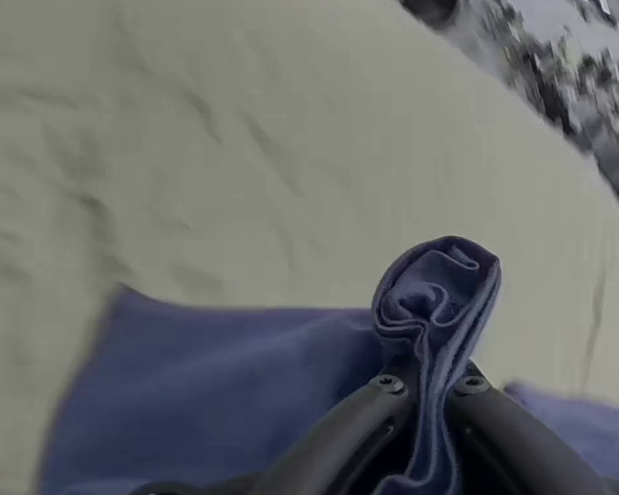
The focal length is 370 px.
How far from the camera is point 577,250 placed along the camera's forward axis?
0.52 m

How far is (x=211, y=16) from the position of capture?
13.77 inches

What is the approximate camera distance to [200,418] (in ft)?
0.44

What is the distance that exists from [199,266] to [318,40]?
37.0 cm

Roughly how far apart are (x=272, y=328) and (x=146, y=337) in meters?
0.08

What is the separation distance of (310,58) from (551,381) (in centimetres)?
45.0

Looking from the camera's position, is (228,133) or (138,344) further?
(228,133)

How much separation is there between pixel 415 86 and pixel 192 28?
0.36 m

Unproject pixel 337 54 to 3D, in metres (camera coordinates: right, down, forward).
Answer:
(0.025, -0.254, 0.454)

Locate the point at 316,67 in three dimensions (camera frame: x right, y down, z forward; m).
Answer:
(-0.002, -0.206, 0.404)

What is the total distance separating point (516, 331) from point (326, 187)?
0.23 metres

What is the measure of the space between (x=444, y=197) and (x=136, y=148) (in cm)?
31.4

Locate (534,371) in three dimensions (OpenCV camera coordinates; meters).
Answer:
(0.207, 0.129, 0.303)

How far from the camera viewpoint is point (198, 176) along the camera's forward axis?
248 mm

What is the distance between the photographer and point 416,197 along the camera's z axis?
36.5 cm

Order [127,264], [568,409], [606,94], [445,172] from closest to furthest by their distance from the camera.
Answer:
[127,264], [568,409], [445,172], [606,94]

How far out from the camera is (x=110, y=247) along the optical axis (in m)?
0.19

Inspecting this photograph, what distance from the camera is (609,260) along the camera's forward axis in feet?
1.92

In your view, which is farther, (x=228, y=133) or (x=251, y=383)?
(x=228, y=133)

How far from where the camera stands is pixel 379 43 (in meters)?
0.56

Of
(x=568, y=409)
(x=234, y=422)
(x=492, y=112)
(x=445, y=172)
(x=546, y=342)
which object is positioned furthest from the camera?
(x=492, y=112)

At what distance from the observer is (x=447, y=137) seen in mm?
492

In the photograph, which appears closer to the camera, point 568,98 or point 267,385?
point 267,385
